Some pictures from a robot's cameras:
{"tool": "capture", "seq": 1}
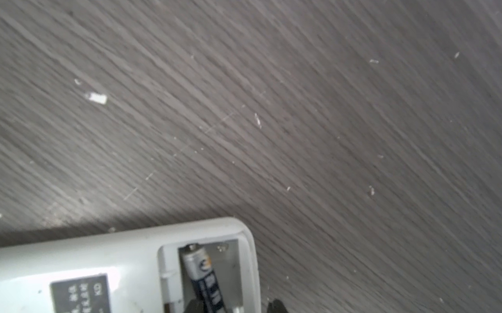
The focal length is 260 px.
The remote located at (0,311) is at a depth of 78 millimetres.
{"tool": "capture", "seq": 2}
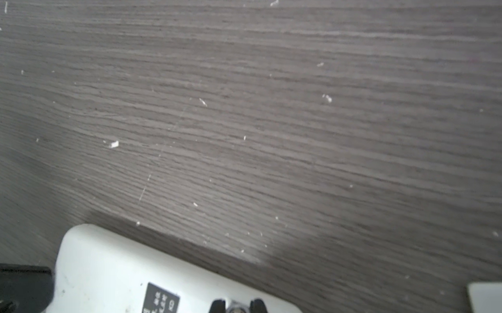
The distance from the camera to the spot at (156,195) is 138 millimetres.
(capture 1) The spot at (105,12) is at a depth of 94 millimetres.
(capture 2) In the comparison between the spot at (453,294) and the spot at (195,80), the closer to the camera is the spot at (453,294).
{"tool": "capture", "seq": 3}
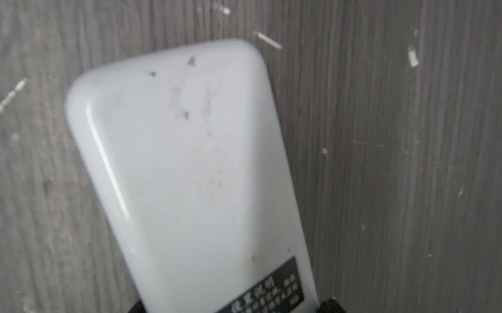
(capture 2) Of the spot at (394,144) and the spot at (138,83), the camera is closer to the spot at (394,144).
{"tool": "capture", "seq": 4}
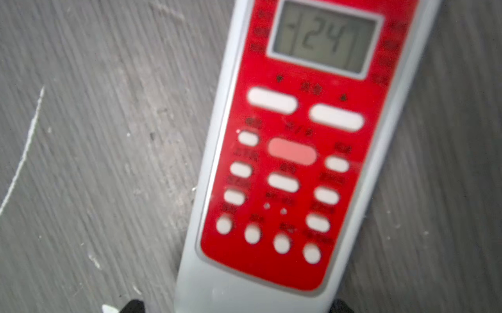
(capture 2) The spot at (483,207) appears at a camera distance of 94 millimetres.
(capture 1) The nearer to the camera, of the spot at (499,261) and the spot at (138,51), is the spot at (138,51).
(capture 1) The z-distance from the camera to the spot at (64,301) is 82 millimetres.
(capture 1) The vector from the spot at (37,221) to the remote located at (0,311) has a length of 28 millimetres.
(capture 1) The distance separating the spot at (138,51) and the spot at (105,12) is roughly 16 millimetres.
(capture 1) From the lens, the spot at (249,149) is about 109 millimetres away.
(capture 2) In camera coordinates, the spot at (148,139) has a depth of 145 millimetres.
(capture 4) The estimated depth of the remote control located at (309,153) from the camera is 82 millimetres.
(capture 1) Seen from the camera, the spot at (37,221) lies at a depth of 94 millimetres.
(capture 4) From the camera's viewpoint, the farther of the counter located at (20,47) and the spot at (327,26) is the counter located at (20,47).
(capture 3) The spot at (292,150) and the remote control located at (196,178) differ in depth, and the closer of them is the remote control located at (196,178).
